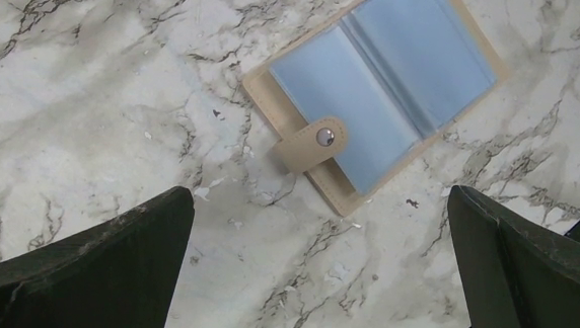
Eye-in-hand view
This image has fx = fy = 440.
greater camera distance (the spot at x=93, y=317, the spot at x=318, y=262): the spot at x=318, y=262
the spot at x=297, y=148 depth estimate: 24.4 cm
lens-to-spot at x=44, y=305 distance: 8.0 cm
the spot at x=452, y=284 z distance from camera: 28.6 cm
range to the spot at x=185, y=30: 25.9 cm
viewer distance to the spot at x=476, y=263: 12.2 cm
